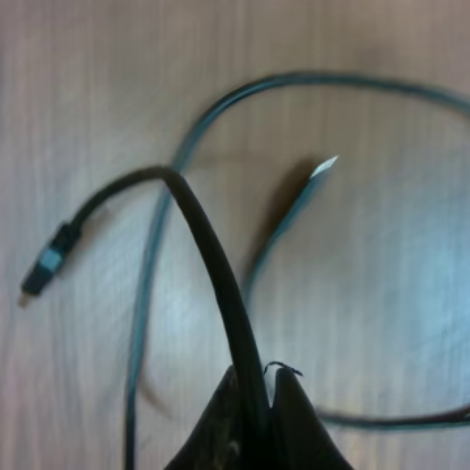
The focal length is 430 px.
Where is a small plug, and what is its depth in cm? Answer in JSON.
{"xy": [58, 248], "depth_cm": 18.1}
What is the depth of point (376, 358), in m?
0.20
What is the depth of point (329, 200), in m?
0.19
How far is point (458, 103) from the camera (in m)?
0.19
